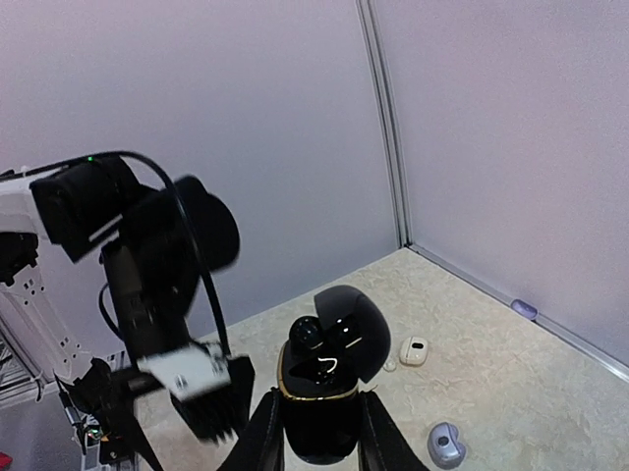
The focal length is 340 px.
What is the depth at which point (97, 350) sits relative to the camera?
0.65m

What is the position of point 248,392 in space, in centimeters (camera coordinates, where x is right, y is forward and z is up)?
(-4.1, 18.3, -9.5)

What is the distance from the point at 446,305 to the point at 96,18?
2.867 ft

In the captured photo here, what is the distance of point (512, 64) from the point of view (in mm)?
408

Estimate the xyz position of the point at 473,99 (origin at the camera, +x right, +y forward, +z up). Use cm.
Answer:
(27.6, 51.3, 23.7)

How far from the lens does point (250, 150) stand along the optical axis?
0.66 meters

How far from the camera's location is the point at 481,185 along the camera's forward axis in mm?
577

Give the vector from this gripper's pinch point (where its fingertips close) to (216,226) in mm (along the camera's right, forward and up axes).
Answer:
(-71, 135, 58)

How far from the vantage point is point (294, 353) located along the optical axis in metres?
0.09

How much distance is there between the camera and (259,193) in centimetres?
69.6

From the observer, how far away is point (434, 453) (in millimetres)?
339

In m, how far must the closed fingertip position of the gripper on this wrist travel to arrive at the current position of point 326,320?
0.03

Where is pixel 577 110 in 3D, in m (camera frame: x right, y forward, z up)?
(0.359, 0.341, 0.170)

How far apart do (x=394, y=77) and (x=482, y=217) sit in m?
0.36

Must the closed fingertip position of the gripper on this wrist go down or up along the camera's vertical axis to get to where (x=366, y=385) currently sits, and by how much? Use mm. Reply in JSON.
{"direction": "down", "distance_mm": 185}

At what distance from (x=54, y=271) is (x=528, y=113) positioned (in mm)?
929

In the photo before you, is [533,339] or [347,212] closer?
[533,339]

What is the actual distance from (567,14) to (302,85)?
51.6cm

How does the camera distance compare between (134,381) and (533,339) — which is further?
(533,339)

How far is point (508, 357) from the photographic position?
45.5 cm

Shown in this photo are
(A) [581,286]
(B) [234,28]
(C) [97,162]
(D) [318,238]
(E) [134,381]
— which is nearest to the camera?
(E) [134,381]

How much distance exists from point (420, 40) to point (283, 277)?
598mm

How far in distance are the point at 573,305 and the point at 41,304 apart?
2.710ft

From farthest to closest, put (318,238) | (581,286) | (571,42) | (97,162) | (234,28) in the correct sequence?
(318,238) → (234,28) → (581,286) → (571,42) → (97,162)

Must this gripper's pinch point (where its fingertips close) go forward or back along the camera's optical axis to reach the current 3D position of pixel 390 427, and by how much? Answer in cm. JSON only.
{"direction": "back", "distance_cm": 2.3}

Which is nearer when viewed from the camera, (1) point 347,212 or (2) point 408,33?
(2) point 408,33

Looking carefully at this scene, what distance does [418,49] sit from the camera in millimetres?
577
